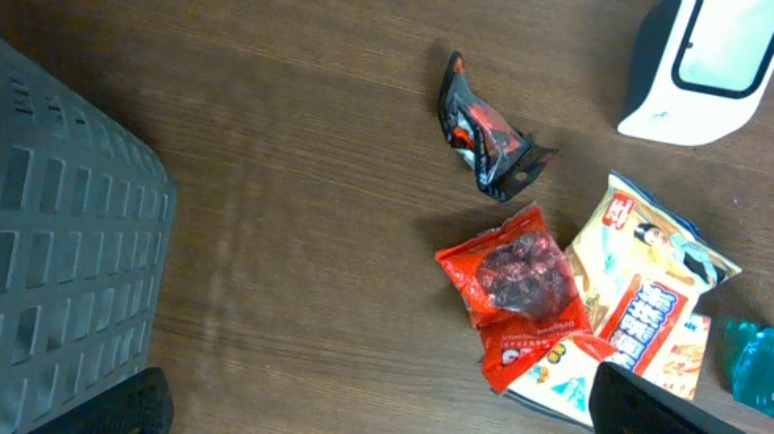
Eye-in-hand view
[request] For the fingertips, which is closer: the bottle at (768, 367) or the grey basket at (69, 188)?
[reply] the grey basket
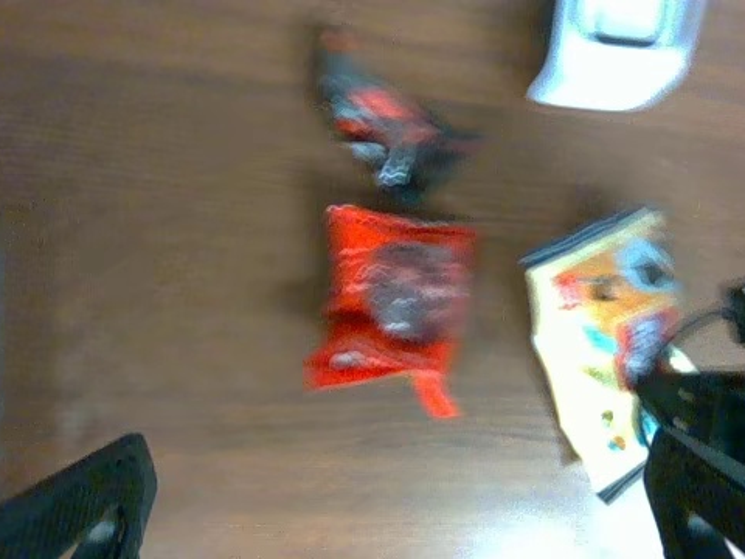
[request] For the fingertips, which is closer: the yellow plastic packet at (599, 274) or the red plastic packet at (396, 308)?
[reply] the red plastic packet
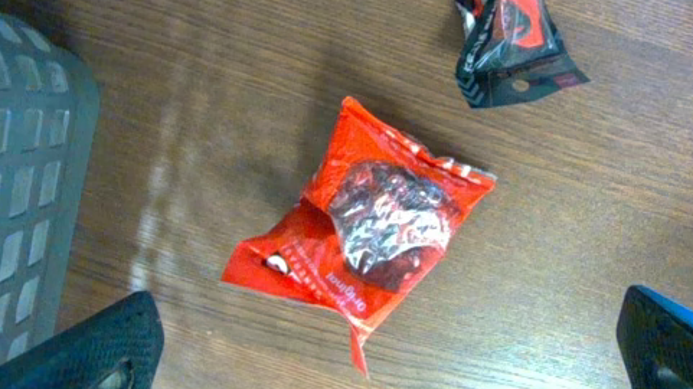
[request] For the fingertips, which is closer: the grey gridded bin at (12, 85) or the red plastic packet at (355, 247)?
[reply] the red plastic packet
